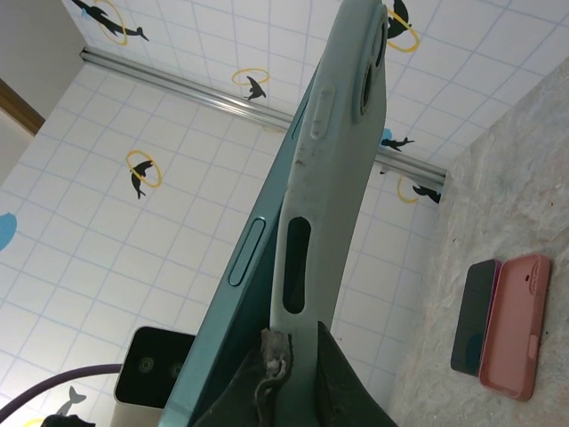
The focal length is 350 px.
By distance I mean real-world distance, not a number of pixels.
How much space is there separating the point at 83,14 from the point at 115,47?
90 mm

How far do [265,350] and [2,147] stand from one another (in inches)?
97.45

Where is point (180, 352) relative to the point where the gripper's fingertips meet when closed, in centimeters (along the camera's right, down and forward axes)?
(-6.7, 4.9, 11.4)

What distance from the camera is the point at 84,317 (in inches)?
28.07

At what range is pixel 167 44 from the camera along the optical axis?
2.522ft

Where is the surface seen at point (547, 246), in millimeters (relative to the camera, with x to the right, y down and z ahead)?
(282, 36, 374)

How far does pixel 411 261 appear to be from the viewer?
0.787 m

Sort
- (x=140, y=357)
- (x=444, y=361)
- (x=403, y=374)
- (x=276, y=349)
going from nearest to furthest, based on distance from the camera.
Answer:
1. (x=276, y=349)
2. (x=140, y=357)
3. (x=444, y=361)
4. (x=403, y=374)

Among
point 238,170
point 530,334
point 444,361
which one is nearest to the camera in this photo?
point 530,334

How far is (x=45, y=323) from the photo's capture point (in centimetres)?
70.5

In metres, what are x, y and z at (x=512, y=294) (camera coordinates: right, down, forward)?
(0.258, 0.093, 0.396)

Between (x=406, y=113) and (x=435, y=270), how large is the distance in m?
0.318

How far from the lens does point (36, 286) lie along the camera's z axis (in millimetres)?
724

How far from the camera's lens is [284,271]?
7.8cm

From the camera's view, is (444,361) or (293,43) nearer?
(444,361)

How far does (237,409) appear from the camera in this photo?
2.17 inches

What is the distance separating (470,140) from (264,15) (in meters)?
0.471

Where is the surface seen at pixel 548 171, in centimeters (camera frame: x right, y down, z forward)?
(31.7, -5.2, 41.9)

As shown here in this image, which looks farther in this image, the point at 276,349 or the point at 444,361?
the point at 444,361

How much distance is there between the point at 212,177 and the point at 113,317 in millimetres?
367

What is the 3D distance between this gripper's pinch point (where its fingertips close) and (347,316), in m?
0.685

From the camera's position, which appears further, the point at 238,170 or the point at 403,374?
the point at 238,170

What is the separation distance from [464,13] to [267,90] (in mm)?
429

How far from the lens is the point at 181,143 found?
844 millimetres

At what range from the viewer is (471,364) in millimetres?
417

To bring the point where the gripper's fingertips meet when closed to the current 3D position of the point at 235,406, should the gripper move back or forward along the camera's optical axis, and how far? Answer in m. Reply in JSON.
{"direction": "back", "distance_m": 0.039}

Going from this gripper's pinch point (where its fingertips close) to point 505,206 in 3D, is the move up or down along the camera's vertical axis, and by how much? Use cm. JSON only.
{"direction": "up", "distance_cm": 4.5}
